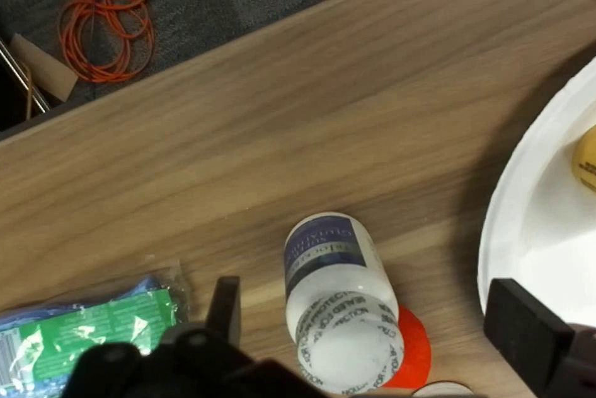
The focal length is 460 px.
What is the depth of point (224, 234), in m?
0.241
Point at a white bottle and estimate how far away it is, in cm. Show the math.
Location: (336, 289)
Edge pixels: (286, 316), (392, 290)
Span in the image = √((392 − 286)² + (316 − 290)²) = 109 px
True span ≈ 4.3 cm
Distance = focal length × true span ÷ span in the image = 460 × 4.3 ÷ 109 = 18.1 cm
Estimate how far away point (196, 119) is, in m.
0.214
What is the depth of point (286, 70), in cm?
20.5
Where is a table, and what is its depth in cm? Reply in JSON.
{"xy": [157, 188], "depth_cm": 22.9}
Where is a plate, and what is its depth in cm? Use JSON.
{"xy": [557, 277], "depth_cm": 25.3}
